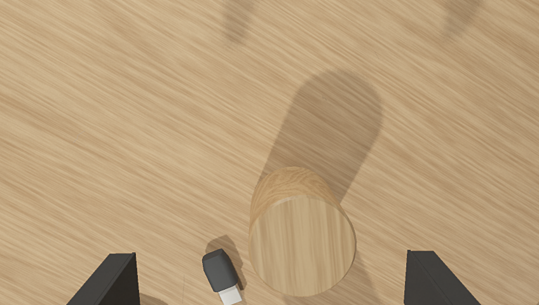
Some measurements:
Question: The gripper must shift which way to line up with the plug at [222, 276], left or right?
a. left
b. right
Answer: a

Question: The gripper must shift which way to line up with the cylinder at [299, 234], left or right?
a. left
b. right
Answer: b

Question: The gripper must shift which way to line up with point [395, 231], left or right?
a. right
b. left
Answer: a

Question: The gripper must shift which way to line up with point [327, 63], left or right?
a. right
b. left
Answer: a

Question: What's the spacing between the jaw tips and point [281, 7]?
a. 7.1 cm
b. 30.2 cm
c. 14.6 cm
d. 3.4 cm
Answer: c

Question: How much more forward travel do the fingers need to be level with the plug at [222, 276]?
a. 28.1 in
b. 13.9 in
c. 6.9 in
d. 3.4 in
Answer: d

